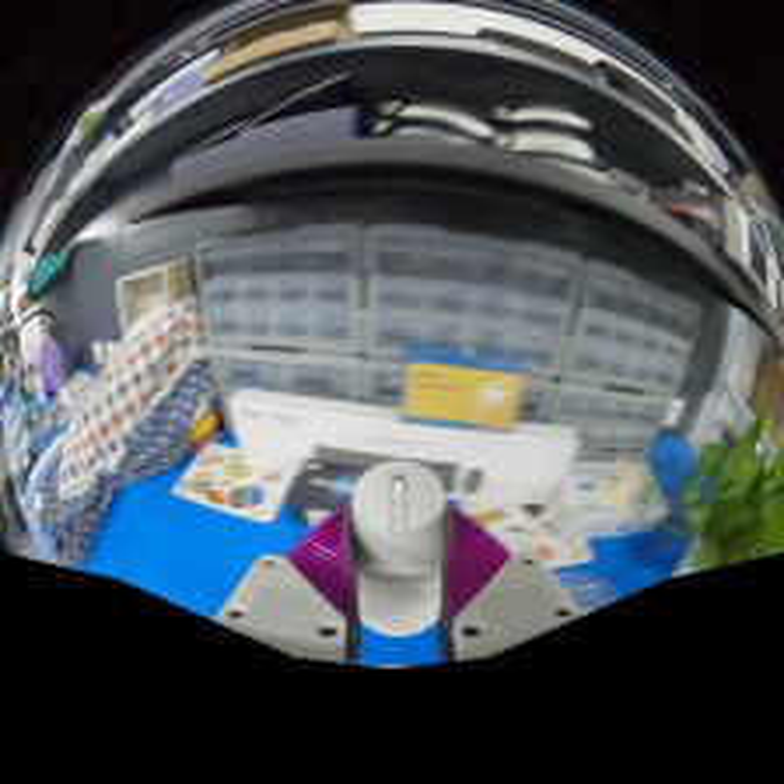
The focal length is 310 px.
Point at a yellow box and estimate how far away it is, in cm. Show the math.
Position in the image: (460, 393)
Endpoints: (403, 381), (518, 395)
Size in the image = sqrt((518 - 403)**2 + (395 - 381)**2) = 116 px
Physical size ~ 14.3 cm
Distance from the camera = focal length * physical size / size in the image = 310 * 14.3 / 116 = 38.2 cm
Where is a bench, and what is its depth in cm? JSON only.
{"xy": [159, 533], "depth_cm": 33.0}
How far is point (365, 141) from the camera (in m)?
0.176
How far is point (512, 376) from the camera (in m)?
0.345
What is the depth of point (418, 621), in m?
0.139
